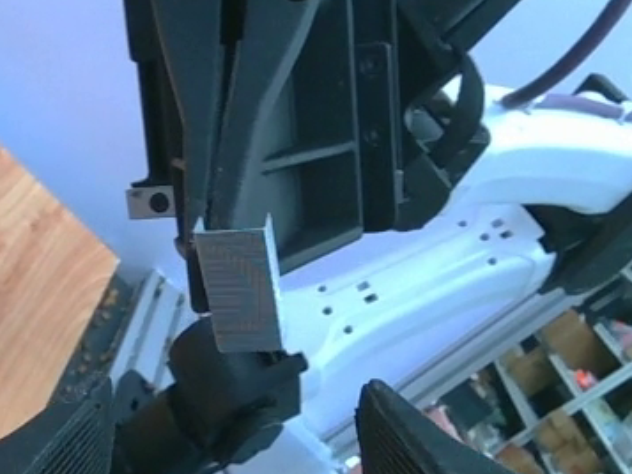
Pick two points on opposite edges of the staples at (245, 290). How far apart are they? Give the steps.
Actual size ≈ 1.3 cm
Edge pixels: (208, 297), (279, 284)
Apparent size = sqrt((279 - 208)^2 + (297 - 284)^2) = 72 px
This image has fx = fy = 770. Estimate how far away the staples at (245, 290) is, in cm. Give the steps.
Distance = focal length * actual size / apparent size = 770 * 1.3 / 72 = 13.9 cm
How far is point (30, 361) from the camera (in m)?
0.545
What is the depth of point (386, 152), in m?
0.205
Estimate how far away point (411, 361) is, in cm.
82.7
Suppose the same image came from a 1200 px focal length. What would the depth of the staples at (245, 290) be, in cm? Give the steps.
Distance = focal length * actual size / apparent size = 1200 * 1.3 / 72 = 21.7 cm
